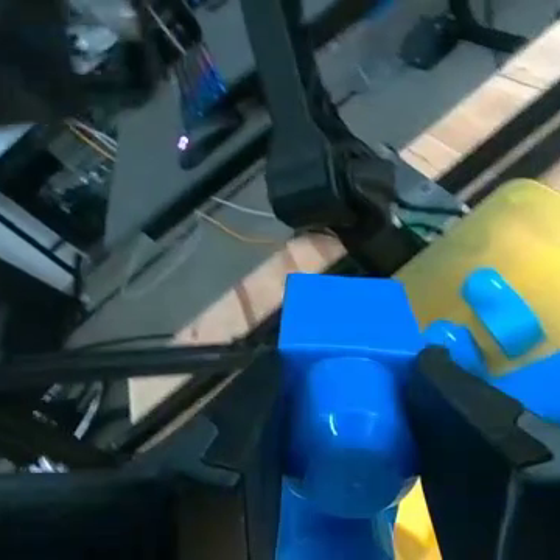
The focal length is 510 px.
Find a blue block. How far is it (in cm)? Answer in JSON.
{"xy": [503, 311], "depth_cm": 35.5}
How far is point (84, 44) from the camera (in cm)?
16.2
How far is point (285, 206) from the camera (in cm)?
40.9
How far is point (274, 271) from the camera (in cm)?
62.7
